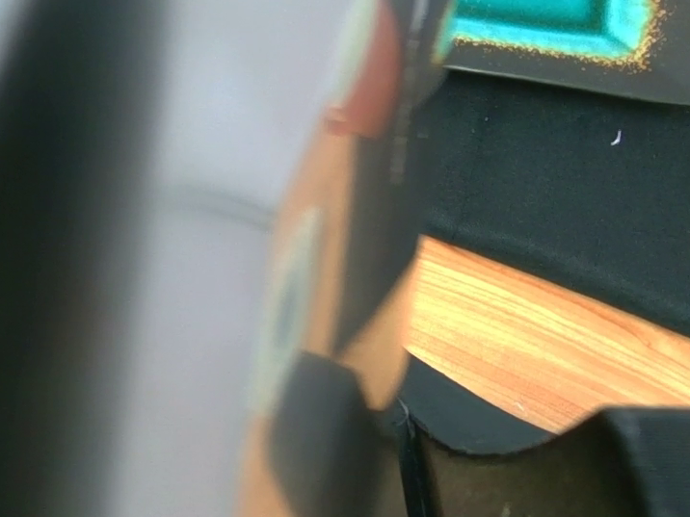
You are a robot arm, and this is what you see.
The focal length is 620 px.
The z-distance from the camera to the point at (671,487) is 3.4 centimeters.
The range offset of the point at (607,75) beyond the point at (415,469) is 25.6 centimeters.
The point at (455,304) is at a depth of 31.0 centimeters.
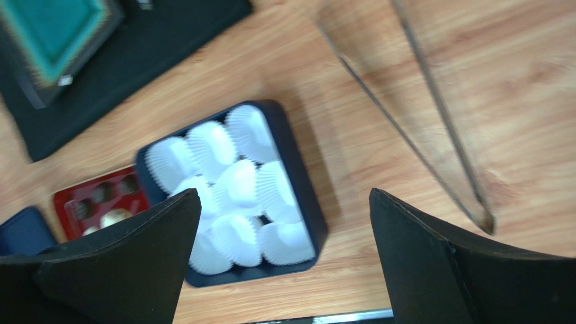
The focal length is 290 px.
The z-distance from the camera to the point at (247,244) is 33.9 centimeters.
The range offset of the point at (94,96) beyond the point at (372,124) is 10.4 centimeters.
The point at (74,37) is at a depth of 38.6 centimeters.
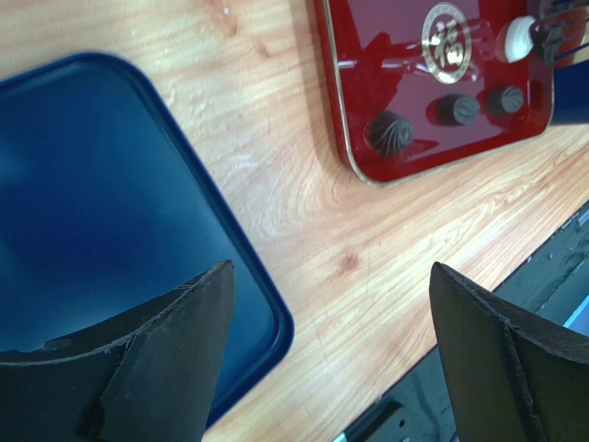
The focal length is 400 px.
The z-distance from the camera to the point at (204,207) is 21.6 centimeters.
The range offset of the point at (402,310) beyond the point at (299,80) is 7.0 centimeters.
The point at (481,22) is at a depth of 30.3 centimeters.
